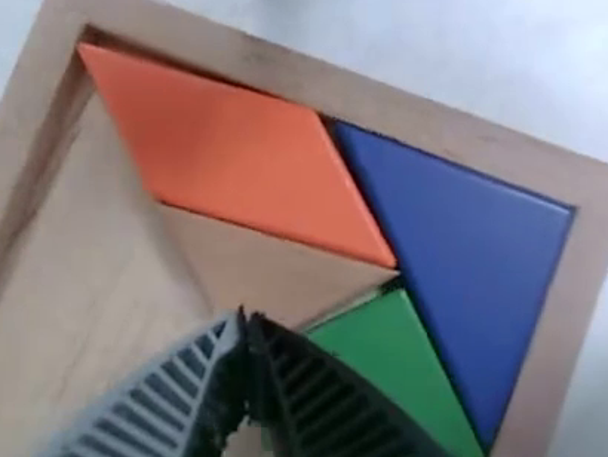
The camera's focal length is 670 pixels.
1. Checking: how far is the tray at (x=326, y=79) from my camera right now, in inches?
It's about 5.1 inches away.
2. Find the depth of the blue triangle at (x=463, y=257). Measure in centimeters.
Its depth is about 12.7 centimeters.
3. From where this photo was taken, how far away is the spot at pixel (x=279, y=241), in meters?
Estimated at 0.128 meters.
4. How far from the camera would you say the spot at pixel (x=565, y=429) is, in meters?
I'd say 0.129 meters.
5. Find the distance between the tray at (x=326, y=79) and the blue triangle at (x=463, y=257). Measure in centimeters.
I'd say 4.3 centimeters.
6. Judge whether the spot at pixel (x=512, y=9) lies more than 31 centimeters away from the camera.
no
